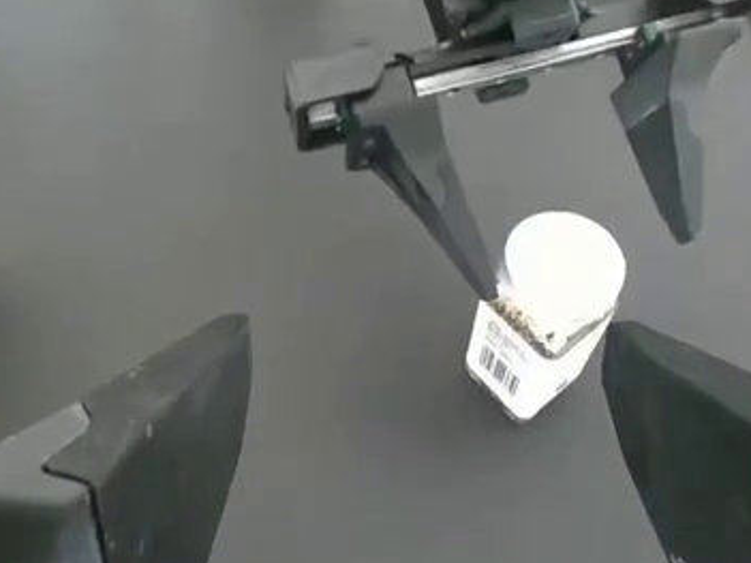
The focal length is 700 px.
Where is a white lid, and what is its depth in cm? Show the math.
Pixel: (563, 255)
Edges: (518, 224), (604, 316)
Apparent size = sqrt((604 - 518)**2 + (316 - 224)**2) = 126 px
True size ~ 4.7 cm
Distance from the camera = focal length * true size / apparent size = 700 * 4.7 / 126 = 26.1 cm
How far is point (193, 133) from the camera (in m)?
0.45
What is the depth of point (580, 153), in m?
0.43
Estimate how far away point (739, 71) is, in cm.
47.4
